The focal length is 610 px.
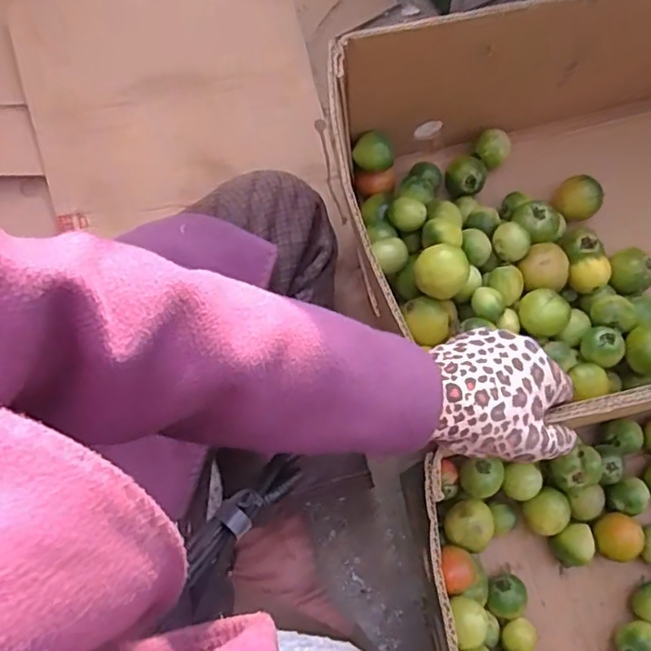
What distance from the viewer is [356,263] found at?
64.1 cm

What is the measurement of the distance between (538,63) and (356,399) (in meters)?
0.41

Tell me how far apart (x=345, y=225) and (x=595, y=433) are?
0.33m

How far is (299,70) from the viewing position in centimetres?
71.3

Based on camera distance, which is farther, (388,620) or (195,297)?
(388,620)

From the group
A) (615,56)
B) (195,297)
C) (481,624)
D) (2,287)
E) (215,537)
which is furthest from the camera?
(615,56)

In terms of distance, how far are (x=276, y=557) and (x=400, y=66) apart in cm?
43.9

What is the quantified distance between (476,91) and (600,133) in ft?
0.62

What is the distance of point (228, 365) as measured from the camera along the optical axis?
285 mm

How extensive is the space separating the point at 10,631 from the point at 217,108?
637 millimetres

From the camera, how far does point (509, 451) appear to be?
0.36 meters

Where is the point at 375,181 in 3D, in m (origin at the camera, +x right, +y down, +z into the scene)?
(0.052, -0.149, 0.641)

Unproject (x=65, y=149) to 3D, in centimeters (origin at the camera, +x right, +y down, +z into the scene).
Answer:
(-27.8, -18.7, 68.2)

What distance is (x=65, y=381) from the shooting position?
24.9cm

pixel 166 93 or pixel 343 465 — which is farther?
pixel 166 93

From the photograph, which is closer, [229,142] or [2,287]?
[2,287]

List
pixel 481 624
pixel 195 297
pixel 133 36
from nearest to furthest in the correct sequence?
pixel 195 297, pixel 481 624, pixel 133 36

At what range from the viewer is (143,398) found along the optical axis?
0.27 metres

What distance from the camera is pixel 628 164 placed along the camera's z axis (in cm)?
69.0

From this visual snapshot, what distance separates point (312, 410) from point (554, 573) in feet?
1.23

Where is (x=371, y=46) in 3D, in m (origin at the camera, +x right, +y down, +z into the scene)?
(0.037, -0.221, 0.499)

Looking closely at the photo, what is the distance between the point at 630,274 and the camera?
60.0 centimetres

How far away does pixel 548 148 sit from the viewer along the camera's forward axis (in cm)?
69.1
